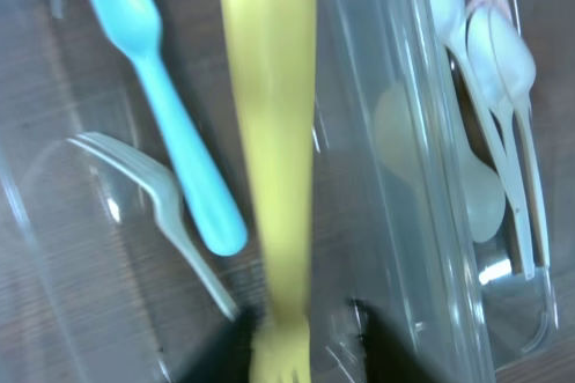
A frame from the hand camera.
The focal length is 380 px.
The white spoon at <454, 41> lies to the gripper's right.
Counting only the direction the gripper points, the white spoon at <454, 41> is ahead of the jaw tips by 6.4 inches.
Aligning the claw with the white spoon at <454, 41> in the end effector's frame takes 3.2 inches right and 2.2 inches up.
